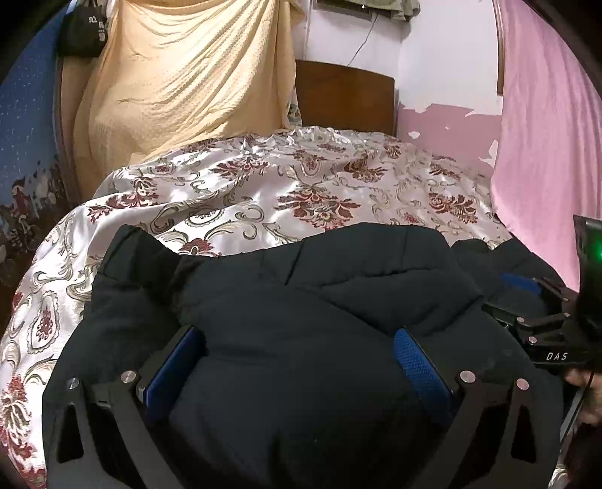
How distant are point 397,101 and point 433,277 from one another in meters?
1.84

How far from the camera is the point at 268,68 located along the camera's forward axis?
0.97 metres

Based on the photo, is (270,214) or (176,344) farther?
(270,214)

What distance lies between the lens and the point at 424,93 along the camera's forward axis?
1036 mm

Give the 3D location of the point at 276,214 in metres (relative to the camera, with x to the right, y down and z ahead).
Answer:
(-0.034, -0.077, 0.370)

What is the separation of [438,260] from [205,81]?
1.17 metres

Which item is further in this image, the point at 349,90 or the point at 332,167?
the point at 349,90

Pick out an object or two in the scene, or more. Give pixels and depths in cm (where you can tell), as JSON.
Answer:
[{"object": "large black padded garment", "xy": [320, 301], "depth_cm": 12.8}, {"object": "floral satin cover", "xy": [301, 187], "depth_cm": 46.2}, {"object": "yellow cloth", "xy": [180, 75]}, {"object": "wooden headboard", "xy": [346, 98], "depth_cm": 122.9}, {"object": "pink curtain", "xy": [545, 131]}]

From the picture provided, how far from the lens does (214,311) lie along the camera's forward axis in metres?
0.12

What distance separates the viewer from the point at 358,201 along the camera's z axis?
17.67 inches

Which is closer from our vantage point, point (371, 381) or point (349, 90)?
point (371, 381)

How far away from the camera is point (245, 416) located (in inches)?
2.70

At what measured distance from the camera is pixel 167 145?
2.289 feet

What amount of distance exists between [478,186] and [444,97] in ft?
2.60

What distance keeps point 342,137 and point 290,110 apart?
40.3 cm

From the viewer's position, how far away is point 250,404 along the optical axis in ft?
0.24

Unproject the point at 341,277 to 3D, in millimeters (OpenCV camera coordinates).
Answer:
(27, 9, 140)

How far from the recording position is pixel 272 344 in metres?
0.10
